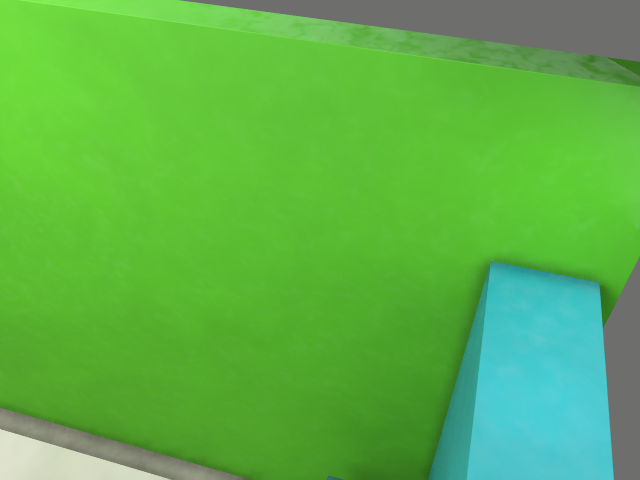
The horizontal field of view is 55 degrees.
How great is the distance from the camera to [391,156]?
1252 mm

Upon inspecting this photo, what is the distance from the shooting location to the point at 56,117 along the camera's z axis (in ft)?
4.719

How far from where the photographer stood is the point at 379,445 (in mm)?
1995

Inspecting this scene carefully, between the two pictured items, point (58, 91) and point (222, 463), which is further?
point (222, 463)

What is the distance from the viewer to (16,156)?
1565mm

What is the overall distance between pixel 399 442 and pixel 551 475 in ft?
3.279

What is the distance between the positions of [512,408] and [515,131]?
503 millimetres

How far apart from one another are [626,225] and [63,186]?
1.328 metres

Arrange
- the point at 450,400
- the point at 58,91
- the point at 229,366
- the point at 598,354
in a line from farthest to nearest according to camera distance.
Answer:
the point at 229,366 > the point at 450,400 > the point at 58,91 > the point at 598,354

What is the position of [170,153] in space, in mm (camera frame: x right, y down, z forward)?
(-344, -199, 1414)

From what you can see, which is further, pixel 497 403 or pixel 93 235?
pixel 93 235

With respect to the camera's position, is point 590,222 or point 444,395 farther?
point 444,395

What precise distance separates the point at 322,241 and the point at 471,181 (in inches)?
15.50

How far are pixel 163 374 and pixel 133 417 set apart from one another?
40.1cm

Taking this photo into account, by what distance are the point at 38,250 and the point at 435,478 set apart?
1.314m

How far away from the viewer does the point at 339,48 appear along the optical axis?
3.705ft

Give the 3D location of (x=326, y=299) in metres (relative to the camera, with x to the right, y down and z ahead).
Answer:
(0.017, 0.155, 1.597)

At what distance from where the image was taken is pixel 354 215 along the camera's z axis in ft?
4.538

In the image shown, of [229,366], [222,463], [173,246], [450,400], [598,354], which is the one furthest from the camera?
[222,463]

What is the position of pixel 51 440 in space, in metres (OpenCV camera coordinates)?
(-1.110, 0.829, 2.540)

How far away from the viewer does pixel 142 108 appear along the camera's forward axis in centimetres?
135.0

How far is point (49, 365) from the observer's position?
89.16 inches

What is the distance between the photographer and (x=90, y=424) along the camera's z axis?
2504mm
